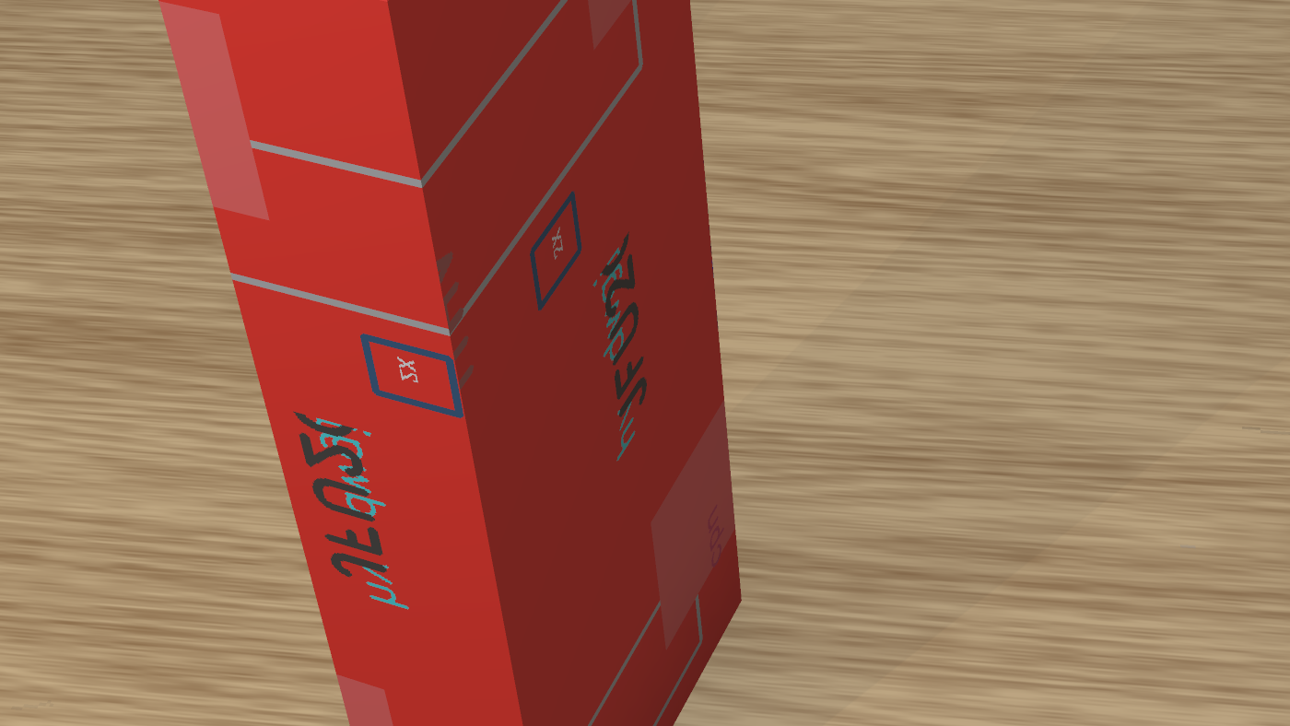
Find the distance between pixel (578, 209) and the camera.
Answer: About 38.2 cm.
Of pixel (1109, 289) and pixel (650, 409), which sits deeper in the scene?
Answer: Pixel (1109, 289) is the farther one.
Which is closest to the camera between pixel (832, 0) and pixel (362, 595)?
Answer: Pixel (362, 595), by the look of it.
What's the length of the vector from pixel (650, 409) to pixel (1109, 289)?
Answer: 17.0 cm or so.
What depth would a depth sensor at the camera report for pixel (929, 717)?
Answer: Estimated at 48.1 cm.
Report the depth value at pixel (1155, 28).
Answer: Roughly 63.2 cm.
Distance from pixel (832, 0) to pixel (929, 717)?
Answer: Roughly 23.6 cm in a straight line.
